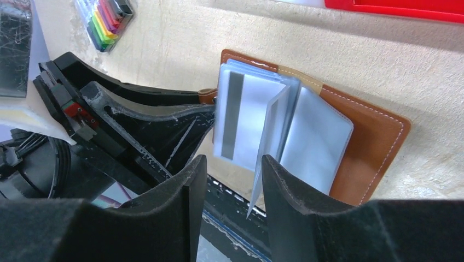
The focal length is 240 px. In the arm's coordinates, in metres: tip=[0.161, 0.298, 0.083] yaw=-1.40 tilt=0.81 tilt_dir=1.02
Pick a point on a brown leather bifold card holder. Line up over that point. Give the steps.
Brown leather bifold card holder: at (382, 127)
Where the gripper would land: (273, 135)
Error right in the image: about 0.068 m
Error up in the image: about 0.015 m
Image right, in the arm's axes = (cos(yaw), sin(yaw)) = (cos(-1.40), sin(-1.40)) = (0.170, -0.985)
Image up, in the arm's axes = (-sin(yaw), cos(yaw)) = (0.985, 0.170)
Move = error right * image right + error up * image up = 0.068 * (0.170, -0.985) + 0.015 * (0.985, 0.170) = (0.026, -0.064) m
Goal = tip + move = (0.161, 0.298) + (0.026, -0.064) = (0.187, 0.234) m
Distance to move = sqrt(0.026^2 + (-0.064)^2) = 0.069 m
Lined up before moving (within 0.02 m)? 0.069 >= 0.02, so no
